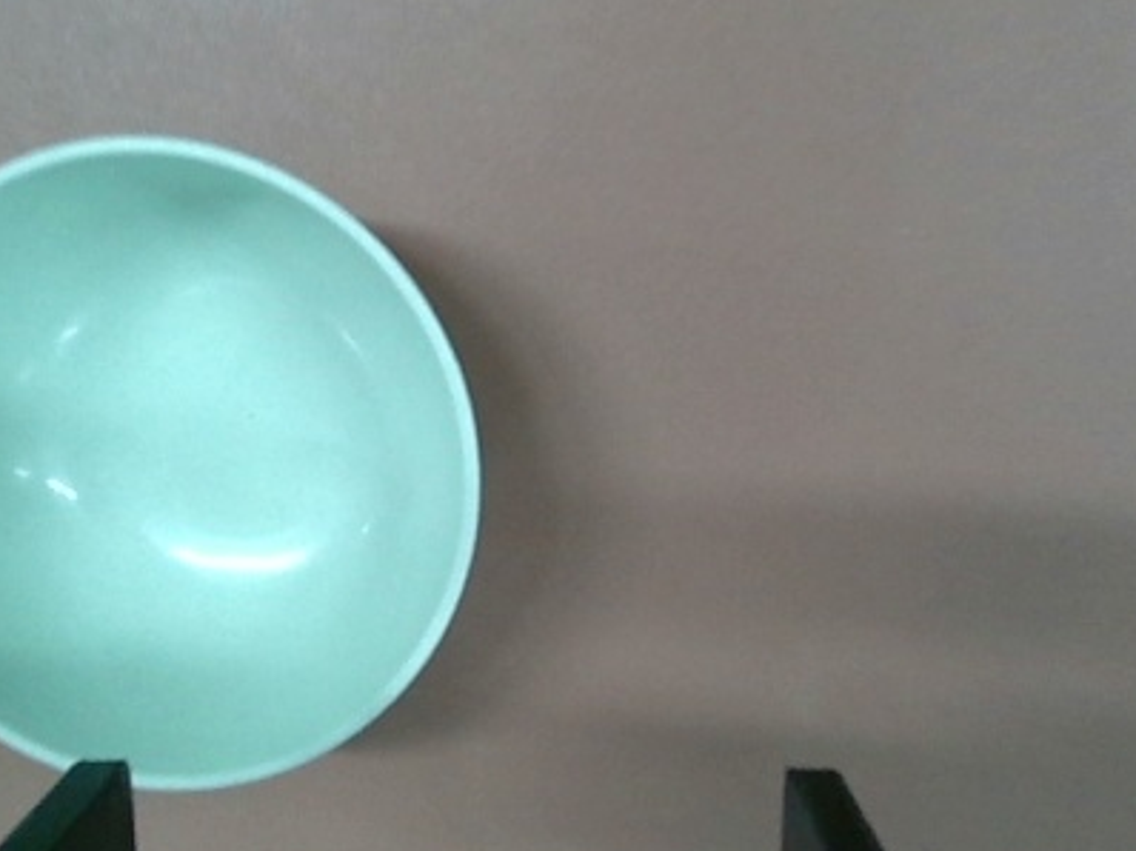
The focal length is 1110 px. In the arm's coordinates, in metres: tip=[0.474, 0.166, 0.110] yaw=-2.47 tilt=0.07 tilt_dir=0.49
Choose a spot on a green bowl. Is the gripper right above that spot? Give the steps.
Green bowl: pixel (158, 461)
Going straight down, the gripper lands at: (526, 582)
Error right in the picture ≈ -0.092 m
Error up in the picture ≈ 0.031 m
Picture right, in the arm's axes = (cos(yaw), sin(yaw)) = (cos(-2.47), sin(-2.47)) = (-0.783, -0.622)
Picture up, in the arm's axes = (-sin(yaw), cos(yaw)) = (0.622, -0.783)
Move = error right * picture right + error up * picture up = -0.092 * (-0.783, -0.622) + 0.031 * (0.622, -0.783) = (0.091, 0.033) m
Target = tip + move = (0.474, 0.166) + (0.091, 0.033) = (0.565, 0.199) m
Length of the move = sqrt(0.091^2 + 0.033^2) = 0.097 m
Lined up (within 0.02 m)? 0.097 >= 0.02, so no
